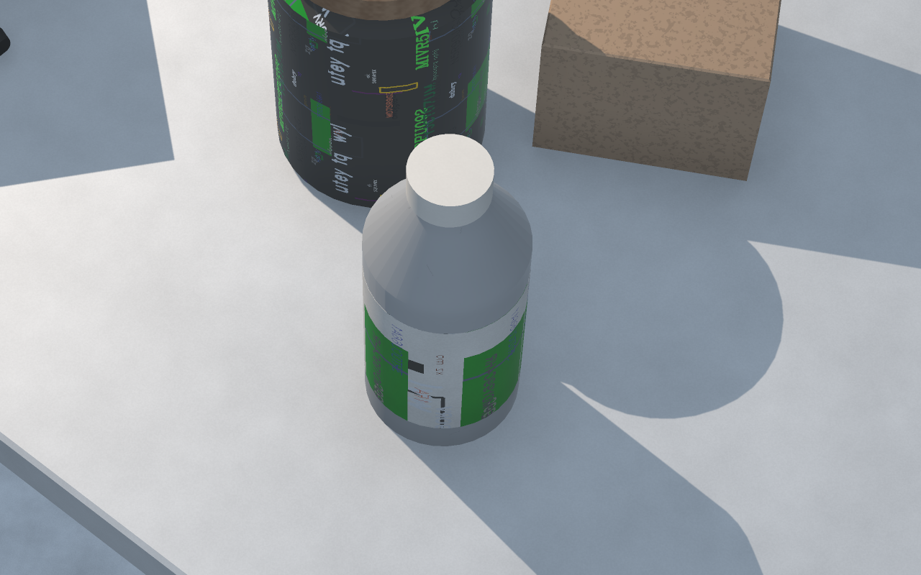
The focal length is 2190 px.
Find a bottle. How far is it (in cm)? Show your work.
Position in the image: (445, 295)
Endpoints: (363, 290), (528, 290)
Apparent size = 528 - 363 = 165 px
Physical size ≈ 5.9 cm
Distance from the camera = focal length × physical size / apparent size = 2190 × 5.9 / 165 = 78.3 cm
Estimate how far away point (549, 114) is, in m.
0.907
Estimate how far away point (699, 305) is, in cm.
88.9
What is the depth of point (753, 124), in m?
0.888
